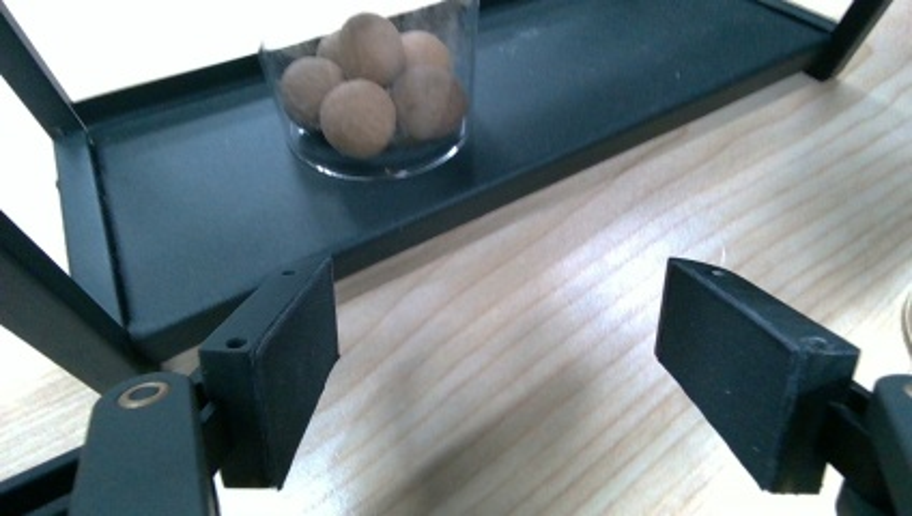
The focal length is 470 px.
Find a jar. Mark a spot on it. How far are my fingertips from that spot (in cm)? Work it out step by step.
Where the fingertips would meet: at (495, 289), depth: about 11.4 cm
Jar: at (368, 80), depth: about 12.3 cm
Forward = object depth - fingertip depth = 12.3 - 11.4 = 0.9 cm
Right of the fingertips: about -3.3 cm
Down from the fingertips: about -5.4 cm
Total distance = sqrt(forward^2 + right^2 + down^2) = sqrt(0.9^2 + (-3.3)^2 + (-5.4)^2) = 6.4 cm
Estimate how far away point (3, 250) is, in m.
0.075
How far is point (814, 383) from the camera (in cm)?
5.8
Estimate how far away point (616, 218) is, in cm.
15.7
